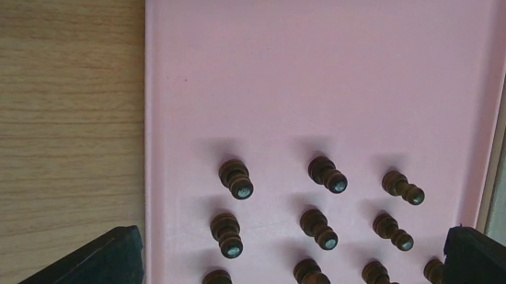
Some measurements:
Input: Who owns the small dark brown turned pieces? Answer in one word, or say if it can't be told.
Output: Unknown
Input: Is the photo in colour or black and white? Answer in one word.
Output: Colour
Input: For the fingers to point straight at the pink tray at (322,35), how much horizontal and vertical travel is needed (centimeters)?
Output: right: 1.6 cm, up: 2.9 cm
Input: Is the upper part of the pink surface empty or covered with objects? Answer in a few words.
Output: It is empty.
